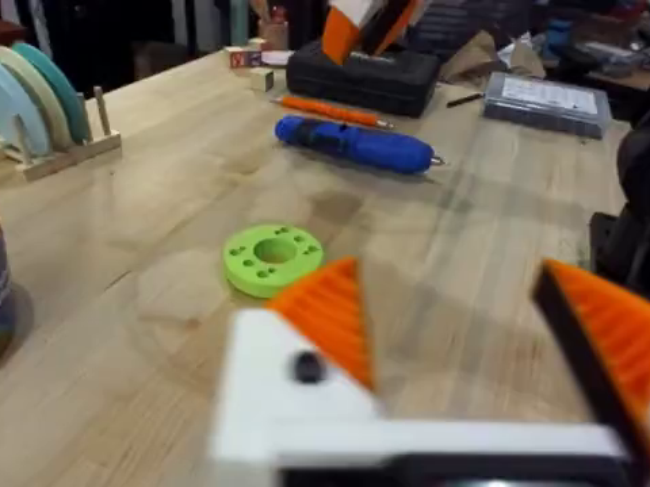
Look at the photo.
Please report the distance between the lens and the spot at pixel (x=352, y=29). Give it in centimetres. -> About 40 centimetres.
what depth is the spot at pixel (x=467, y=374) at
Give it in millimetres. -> About 365 millimetres.
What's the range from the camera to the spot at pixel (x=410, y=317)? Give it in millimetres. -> About 409 millimetres.
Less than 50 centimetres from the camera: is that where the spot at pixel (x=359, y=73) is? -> No.
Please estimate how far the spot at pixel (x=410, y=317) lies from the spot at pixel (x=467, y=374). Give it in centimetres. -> About 7 centimetres.
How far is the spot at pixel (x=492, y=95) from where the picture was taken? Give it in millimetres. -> About 811 millimetres.
